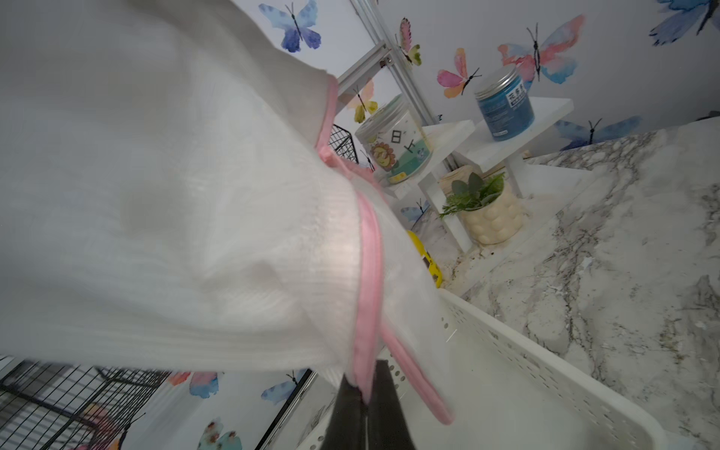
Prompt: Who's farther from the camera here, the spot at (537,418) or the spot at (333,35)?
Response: the spot at (333,35)

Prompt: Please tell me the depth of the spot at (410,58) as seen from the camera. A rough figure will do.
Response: 0.68 m

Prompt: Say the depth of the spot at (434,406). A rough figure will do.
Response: 0.09 m

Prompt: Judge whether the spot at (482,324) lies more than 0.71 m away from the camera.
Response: no

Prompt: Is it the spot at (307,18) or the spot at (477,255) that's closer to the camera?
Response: the spot at (477,255)

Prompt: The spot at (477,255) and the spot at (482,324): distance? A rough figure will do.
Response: 0.18 m

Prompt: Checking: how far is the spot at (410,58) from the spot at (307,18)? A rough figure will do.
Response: 0.28 m

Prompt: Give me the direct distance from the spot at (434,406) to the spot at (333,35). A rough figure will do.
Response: 0.74 m

